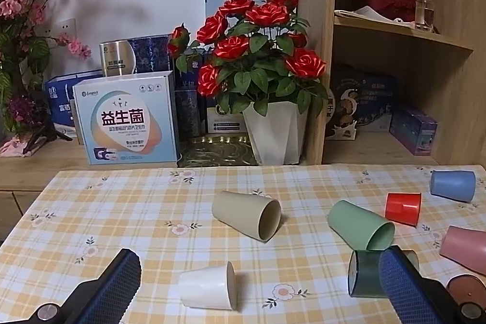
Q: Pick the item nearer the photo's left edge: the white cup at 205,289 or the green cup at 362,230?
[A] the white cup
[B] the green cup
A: A
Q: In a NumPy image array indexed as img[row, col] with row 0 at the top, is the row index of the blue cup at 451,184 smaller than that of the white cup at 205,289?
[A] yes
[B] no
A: A
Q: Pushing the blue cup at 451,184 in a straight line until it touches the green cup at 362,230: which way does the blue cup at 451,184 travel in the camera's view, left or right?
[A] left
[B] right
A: A
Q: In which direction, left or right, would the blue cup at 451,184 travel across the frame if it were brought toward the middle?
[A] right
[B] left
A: B
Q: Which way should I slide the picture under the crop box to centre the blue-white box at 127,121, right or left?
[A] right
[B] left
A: A
